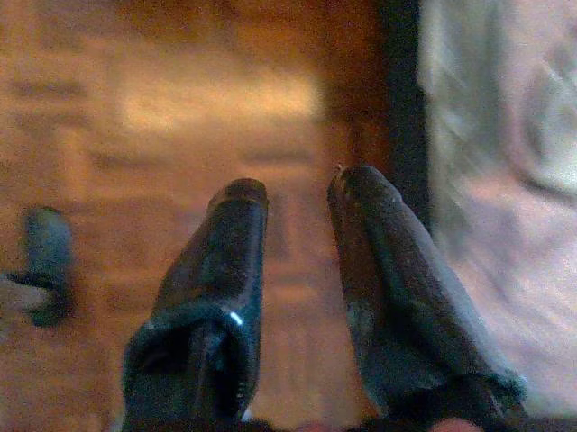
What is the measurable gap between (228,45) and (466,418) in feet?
2.295

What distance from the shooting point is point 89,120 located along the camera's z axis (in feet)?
2.075

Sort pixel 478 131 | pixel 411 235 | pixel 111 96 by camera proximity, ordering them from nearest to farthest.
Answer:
1. pixel 411 235
2. pixel 478 131
3. pixel 111 96

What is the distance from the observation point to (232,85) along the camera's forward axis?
0.661 meters

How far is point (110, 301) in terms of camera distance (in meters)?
0.653

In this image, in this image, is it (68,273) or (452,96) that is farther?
(68,273)

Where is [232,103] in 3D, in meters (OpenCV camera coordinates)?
(-0.098, -0.202, 0.662)

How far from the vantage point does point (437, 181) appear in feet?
1.581

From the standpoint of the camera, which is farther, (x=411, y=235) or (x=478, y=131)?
(x=478, y=131)

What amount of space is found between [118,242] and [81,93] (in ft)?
0.887

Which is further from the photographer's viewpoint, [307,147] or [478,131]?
[307,147]

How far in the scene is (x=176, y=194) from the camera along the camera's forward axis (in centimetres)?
65.8

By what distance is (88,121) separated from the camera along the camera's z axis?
2.075ft

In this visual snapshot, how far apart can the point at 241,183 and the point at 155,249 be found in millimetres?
618

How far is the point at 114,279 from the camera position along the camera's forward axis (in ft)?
2.140

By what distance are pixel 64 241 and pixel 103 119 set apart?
227 mm

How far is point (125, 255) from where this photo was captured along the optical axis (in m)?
0.653

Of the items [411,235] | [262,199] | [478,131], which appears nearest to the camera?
[411,235]

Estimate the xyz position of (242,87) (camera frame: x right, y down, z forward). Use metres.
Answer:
(-0.080, -0.231, 0.664)

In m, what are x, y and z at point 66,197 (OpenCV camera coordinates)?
(-0.385, -0.027, 0.633)

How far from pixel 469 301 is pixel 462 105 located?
0.434 m

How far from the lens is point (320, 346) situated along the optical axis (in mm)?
721

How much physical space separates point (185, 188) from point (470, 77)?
480 millimetres
